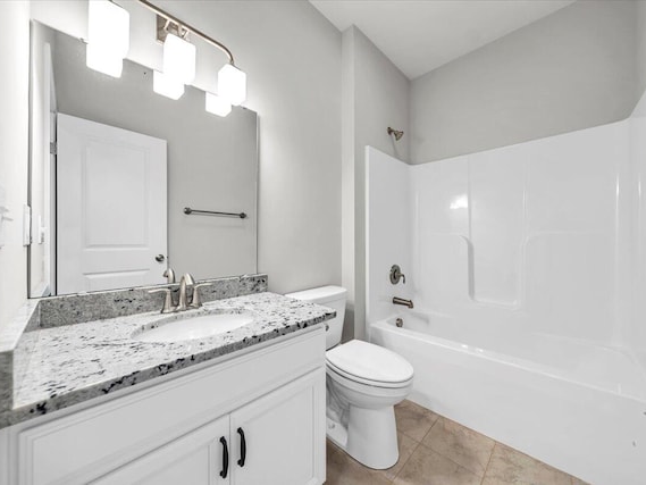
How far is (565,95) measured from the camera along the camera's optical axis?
1779mm

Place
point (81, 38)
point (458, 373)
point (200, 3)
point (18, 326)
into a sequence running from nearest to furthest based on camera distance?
point (18, 326)
point (81, 38)
point (200, 3)
point (458, 373)

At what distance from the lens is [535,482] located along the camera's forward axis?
1.22 m

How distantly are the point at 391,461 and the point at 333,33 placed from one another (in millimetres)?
2643

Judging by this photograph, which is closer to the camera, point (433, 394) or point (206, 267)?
point (206, 267)

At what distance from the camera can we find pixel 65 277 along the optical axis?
3.21 ft

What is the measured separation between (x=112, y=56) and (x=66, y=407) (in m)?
1.07

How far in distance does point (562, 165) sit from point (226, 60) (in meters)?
2.15

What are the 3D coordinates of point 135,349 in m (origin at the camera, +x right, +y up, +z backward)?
(-0.50, -0.28, -0.74)

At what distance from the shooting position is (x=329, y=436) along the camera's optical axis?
1.54m

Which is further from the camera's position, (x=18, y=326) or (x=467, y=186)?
(x=467, y=186)

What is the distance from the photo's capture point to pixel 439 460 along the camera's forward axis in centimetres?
136

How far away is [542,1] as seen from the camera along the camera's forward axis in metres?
1.71

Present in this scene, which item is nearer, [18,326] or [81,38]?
[18,326]

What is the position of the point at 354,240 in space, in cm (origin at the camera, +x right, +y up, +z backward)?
(23, 2, -190)

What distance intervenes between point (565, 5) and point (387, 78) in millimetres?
1188

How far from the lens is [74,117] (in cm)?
99

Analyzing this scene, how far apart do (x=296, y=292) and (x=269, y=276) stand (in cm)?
21

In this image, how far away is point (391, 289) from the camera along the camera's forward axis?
2.19 m

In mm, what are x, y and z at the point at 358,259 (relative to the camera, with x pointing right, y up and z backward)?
(256, -122, -1928)

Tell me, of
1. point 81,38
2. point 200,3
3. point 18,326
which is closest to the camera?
point 18,326

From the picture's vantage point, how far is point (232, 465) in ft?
2.68

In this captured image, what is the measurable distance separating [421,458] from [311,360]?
36.2 inches
